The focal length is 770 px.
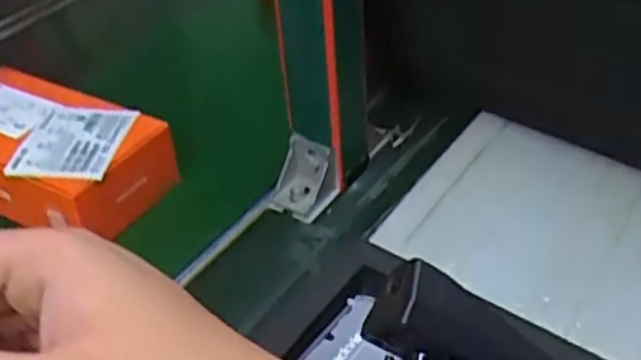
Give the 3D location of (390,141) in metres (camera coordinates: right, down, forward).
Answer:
(0.060, -0.033, 0.653)

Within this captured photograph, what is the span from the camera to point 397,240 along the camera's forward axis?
1.760 feet

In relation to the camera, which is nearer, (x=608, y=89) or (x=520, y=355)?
(x=520, y=355)

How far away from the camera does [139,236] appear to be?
622 millimetres

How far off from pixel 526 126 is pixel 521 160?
0.045m

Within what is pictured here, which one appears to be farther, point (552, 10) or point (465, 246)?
point (465, 246)

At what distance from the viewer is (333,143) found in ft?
1.913

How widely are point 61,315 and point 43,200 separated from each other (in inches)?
13.57

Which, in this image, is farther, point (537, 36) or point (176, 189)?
point (176, 189)

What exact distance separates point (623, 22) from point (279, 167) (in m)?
0.268

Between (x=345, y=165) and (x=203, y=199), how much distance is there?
0.119m

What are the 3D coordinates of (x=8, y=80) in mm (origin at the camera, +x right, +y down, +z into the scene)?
(-271, -86, 668)

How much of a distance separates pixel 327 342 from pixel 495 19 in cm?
21.4

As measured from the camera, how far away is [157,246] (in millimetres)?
628

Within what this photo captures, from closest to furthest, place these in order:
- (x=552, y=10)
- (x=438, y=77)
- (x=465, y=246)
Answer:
(x=552, y=10)
(x=465, y=246)
(x=438, y=77)

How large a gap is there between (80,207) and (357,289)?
0.200m

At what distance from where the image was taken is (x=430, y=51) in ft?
1.850

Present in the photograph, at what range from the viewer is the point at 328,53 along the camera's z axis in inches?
21.36

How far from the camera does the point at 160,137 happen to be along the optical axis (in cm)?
59.0

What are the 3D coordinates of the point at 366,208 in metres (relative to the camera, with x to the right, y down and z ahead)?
(0.035, 0.022, 0.585)

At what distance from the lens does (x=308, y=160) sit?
1.960 feet

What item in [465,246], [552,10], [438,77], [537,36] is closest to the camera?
[552,10]

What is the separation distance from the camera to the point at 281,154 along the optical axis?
59.3cm
